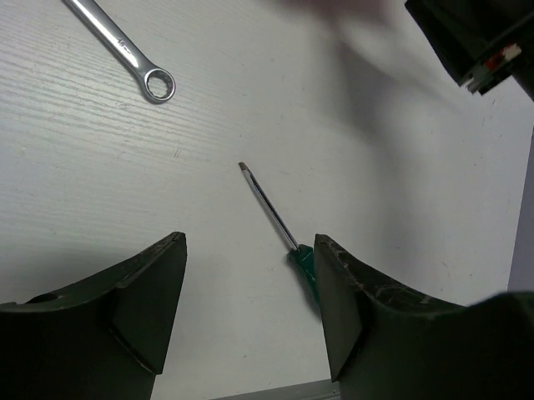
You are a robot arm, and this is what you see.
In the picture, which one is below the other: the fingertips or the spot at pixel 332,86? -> The fingertips.
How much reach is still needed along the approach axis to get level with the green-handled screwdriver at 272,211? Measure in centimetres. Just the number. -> 10.2
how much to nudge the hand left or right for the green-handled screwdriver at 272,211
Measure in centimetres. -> 1.5 to the right
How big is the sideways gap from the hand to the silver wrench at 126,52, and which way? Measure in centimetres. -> 8.7 to the left
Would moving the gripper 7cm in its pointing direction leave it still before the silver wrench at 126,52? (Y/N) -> Y.
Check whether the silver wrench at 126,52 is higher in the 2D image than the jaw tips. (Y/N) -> Y.
